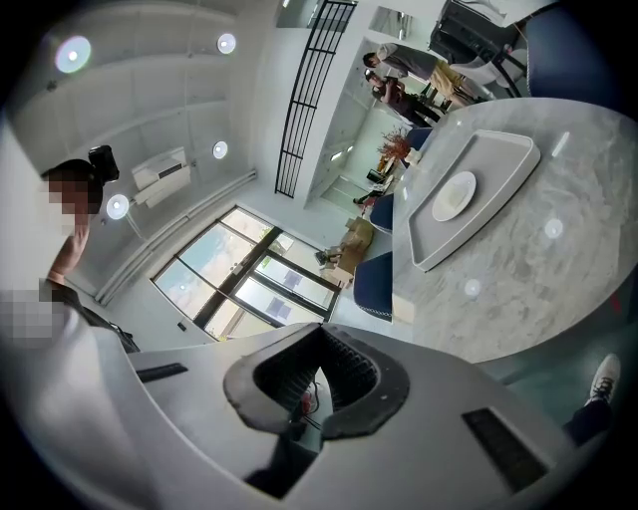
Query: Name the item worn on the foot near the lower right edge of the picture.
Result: A white shoe
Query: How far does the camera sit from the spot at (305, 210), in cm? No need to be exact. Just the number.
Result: 498
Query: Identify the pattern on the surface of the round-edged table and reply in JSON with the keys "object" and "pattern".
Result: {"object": "table", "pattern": "grey and white marbled"}
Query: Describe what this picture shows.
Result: A fisheye view, tilted to one side, shows a bright room with a table holding a tray and a small round white dish, blue chairs, large windows, several people, and a grey gripper in the foreground.
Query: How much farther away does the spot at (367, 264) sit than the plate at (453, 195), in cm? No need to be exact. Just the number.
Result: 34
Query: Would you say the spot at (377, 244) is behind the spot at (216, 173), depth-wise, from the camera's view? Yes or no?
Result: No.
